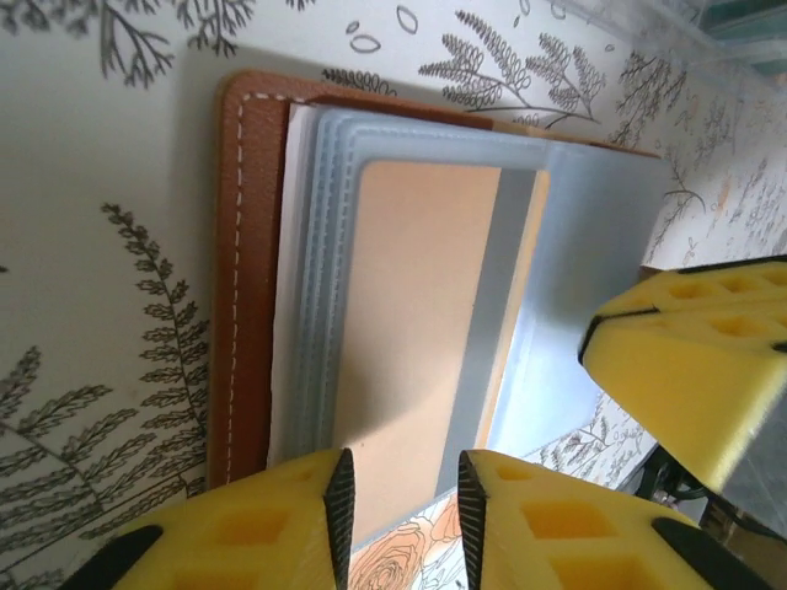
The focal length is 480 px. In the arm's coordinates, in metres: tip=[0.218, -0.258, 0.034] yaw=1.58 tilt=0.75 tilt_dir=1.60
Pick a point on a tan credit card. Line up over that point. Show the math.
Tan credit card: at (412, 320)
Spot straight below the gripper: (369, 441)
Error right in the picture ≈ 0.011 m
Error up in the picture ≈ 0.026 m
Picture right, in the arm's axes = (cos(yaw), sin(yaw)) = (cos(1.58), sin(1.58)) = (-0.009, 1.000)
Picture up, in the arm's axes = (-sin(yaw), cos(yaw)) = (-1.000, -0.009)
Move = error right × picture right + error up × picture up = 0.011 × (-0.009, 1.000) + 0.026 × (-1.000, -0.009) = (-0.026, 0.011) m
Target = tip + move = (0.218, -0.258) + (-0.026, 0.011) = (0.192, -0.247) m
Distance to move = √((-0.026)² + 0.011²) = 0.028 m
Lined up before the move (within 0.02 m)? 0.028 ≥ 0.02, so no
